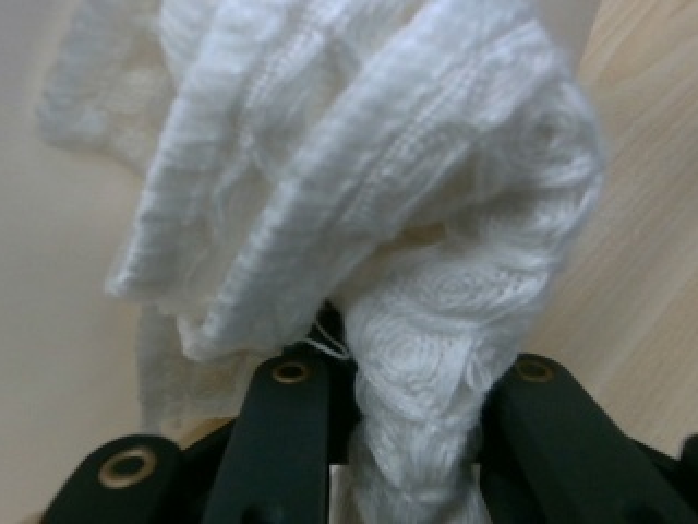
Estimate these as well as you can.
the bunched white knitted cloth at pixel (371, 186) z-depth: 6.1 centimeters.
distance camera to point (258, 411): 6.6 centimeters.
point (291, 276) camera depth: 7.0 centimeters.
point (247, 276) to the bunched white knitted cloth at pixel (371, 186) straight line: 2.2 centimeters.
